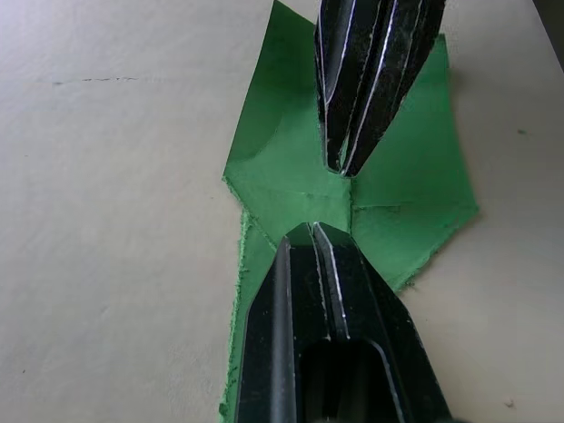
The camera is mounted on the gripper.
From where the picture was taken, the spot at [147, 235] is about 0.106 meters away.
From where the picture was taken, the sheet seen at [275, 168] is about 0.116 meters away.
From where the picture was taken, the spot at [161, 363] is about 0.088 meters away.
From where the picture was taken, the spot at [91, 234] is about 0.106 meters away.
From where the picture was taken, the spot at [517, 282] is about 0.095 meters away.
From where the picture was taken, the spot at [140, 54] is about 0.149 meters away.
